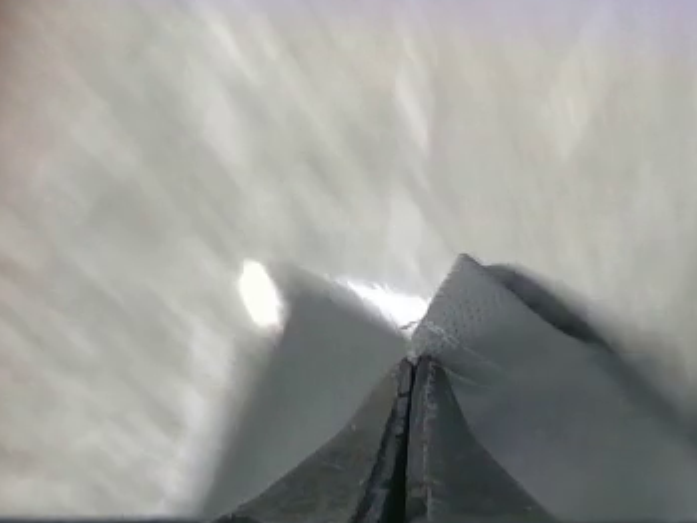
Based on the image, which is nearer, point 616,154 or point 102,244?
point 616,154

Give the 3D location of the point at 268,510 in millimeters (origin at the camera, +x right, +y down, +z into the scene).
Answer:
(-8, 26, 82)

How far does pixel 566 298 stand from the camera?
32.1cm

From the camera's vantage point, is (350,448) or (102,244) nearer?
(350,448)

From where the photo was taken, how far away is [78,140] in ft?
1.440

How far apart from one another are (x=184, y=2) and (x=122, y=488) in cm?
24.8

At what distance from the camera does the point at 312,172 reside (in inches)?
14.88

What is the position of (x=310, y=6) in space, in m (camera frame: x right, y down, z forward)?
(-0.018, -0.123, 0.390)

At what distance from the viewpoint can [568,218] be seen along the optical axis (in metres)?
0.325

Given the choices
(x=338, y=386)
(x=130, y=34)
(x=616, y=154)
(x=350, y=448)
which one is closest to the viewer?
(x=350, y=448)

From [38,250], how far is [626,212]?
12.06 inches

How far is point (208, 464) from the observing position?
383 millimetres

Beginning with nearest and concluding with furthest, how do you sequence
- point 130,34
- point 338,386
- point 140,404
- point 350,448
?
point 350,448
point 338,386
point 140,404
point 130,34

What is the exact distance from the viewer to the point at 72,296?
1.406 feet

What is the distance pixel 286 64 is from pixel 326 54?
0.071 feet

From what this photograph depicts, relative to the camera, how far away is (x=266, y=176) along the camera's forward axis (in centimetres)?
38.8

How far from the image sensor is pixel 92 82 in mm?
440

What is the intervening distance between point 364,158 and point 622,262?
12.7cm

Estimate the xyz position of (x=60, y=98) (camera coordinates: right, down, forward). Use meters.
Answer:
(-0.154, -0.088, 0.448)

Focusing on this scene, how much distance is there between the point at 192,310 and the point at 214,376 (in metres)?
0.035

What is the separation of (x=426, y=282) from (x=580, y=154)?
3.40 inches

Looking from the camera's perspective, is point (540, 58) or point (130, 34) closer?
point (540, 58)

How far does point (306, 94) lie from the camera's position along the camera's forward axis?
38.4 centimetres
